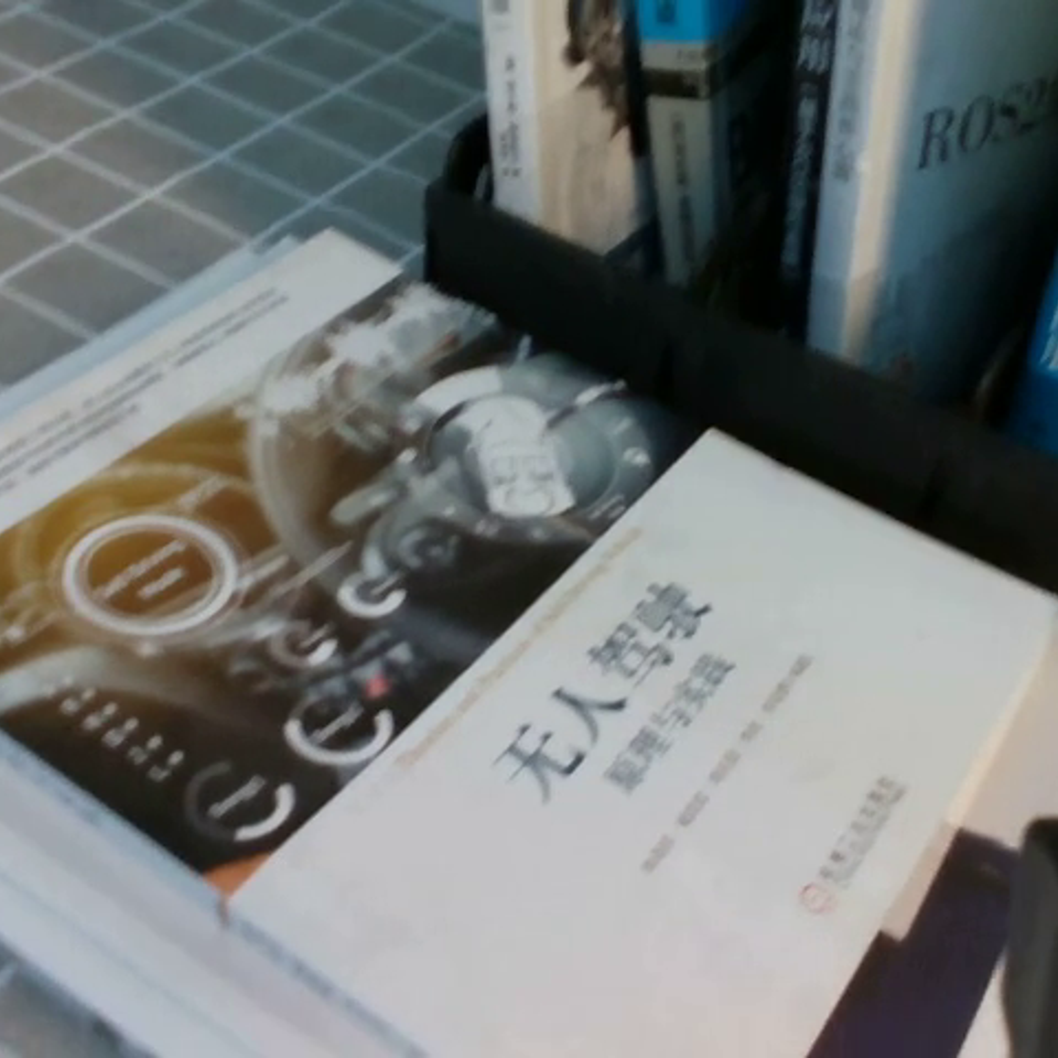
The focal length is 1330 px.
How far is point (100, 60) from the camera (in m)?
0.588
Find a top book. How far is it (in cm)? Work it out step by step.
Position in the image: (543, 660)
Opposite edges: (532, 609), (865, 951)
Apparent size = √((865 − 532)² + (951 − 609)²) = 477 px
Physical size ≈ 10.8 cm
Distance = focal length × physical size / apparent size = 1330 × 10.8 / 477 = 30.1 cm
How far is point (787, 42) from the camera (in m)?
0.420
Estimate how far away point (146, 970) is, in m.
0.256
